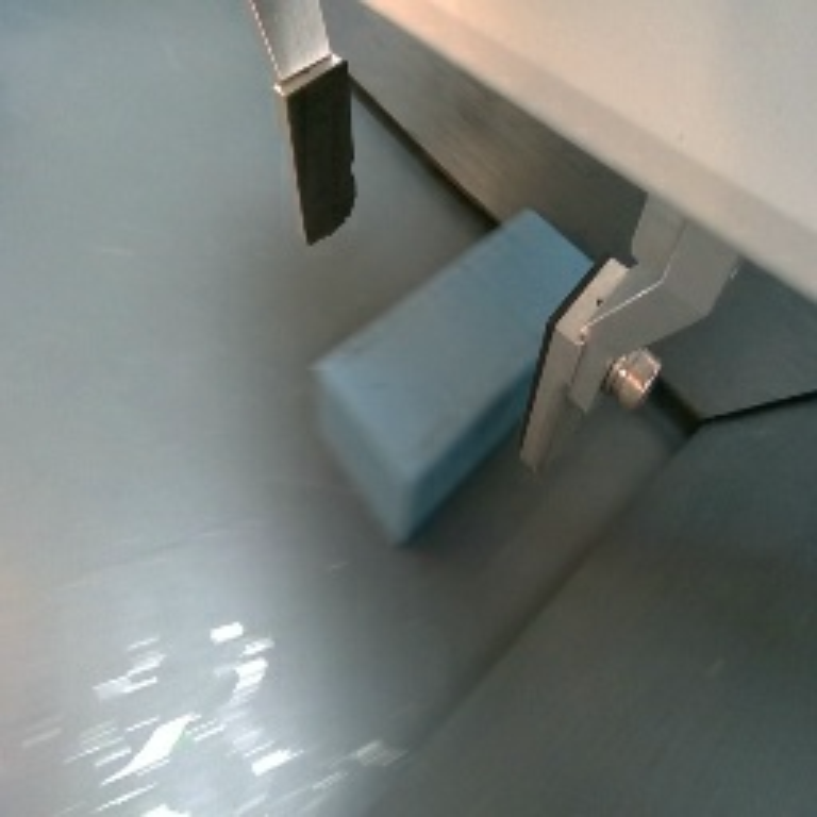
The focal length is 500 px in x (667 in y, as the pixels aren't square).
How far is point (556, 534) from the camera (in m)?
0.154
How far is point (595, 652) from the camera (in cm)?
11.4
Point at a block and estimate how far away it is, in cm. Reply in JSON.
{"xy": [419, 397], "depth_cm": 14.1}
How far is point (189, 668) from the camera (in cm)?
12.6
